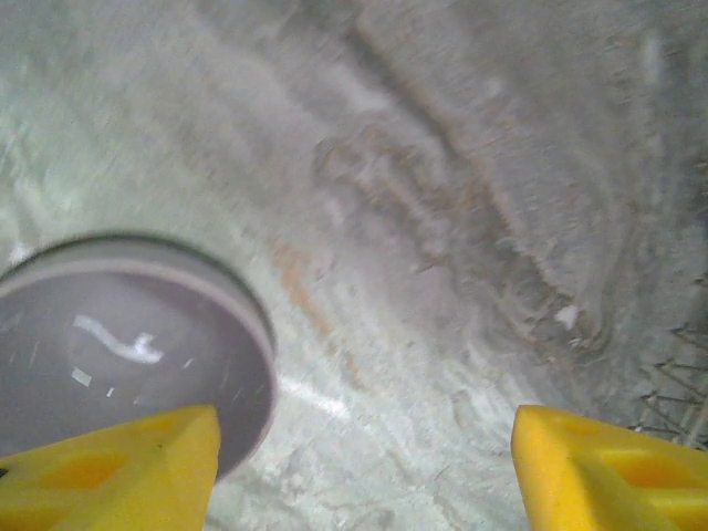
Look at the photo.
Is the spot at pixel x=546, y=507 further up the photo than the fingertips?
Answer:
no
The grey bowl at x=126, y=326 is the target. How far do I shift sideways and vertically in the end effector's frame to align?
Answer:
left 10.7 centimetres and down 3.6 centimetres
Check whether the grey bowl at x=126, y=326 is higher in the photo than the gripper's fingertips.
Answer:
yes
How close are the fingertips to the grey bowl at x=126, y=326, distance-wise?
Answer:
about 14.6 centimetres
